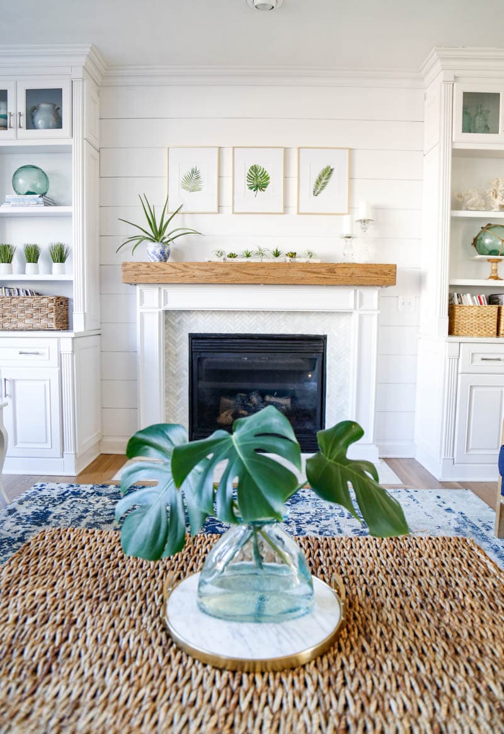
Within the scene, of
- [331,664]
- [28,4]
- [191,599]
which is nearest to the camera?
[331,664]

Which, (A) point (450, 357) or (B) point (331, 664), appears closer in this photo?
(B) point (331, 664)

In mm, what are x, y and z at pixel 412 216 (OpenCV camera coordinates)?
(1073, -1006, 3469)

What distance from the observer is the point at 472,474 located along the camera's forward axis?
3.15m

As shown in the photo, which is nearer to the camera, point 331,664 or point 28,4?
point 331,664

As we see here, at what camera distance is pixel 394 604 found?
3.33ft

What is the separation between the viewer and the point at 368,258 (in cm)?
337

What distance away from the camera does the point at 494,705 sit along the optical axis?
76cm

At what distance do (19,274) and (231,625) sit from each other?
2.99 metres

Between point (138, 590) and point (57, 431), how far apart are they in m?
2.20

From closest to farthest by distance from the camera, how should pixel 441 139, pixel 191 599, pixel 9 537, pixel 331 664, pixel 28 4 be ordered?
pixel 331 664 → pixel 191 599 → pixel 9 537 → pixel 28 4 → pixel 441 139

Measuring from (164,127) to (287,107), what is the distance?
82 centimetres

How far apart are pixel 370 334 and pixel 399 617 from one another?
99.5 inches

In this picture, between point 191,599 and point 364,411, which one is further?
point 364,411

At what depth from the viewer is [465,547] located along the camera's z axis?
1.26m

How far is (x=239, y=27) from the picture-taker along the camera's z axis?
2.87 meters

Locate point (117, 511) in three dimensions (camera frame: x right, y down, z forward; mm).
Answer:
(-258, 278, 996)

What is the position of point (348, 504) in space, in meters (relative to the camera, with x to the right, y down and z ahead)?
(0.17, 0.24, 0.92)

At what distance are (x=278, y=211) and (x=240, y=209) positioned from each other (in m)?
0.25

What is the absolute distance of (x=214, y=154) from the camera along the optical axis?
342 centimetres

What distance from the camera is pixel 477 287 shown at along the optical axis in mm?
3510

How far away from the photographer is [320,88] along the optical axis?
3.39 metres

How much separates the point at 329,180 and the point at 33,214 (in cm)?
194
